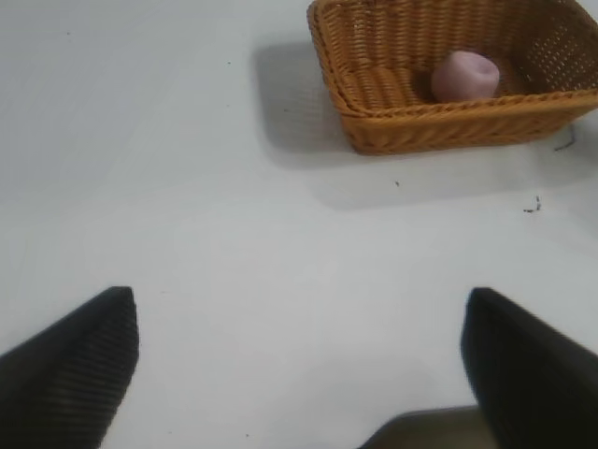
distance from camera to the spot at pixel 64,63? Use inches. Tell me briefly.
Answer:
Relative to the camera, the spot at pixel 64,63 sits at a depth of 19.8 in.
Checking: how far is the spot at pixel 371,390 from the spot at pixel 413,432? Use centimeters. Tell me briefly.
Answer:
The spot at pixel 371,390 and the spot at pixel 413,432 are 3.5 cm apart.
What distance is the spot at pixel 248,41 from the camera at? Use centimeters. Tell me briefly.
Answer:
The camera is separated from the spot at pixel 248,41 by 53.4 cm.
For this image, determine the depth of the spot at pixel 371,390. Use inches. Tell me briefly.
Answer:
The distance from the camera to the spot at pixel 371,390 is 12.5 in.
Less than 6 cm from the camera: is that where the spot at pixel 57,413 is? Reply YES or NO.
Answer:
NO
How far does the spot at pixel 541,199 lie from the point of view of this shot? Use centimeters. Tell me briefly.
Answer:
The z-distance from the camera to the spot at pixel 541,199 is 41.6 cm.
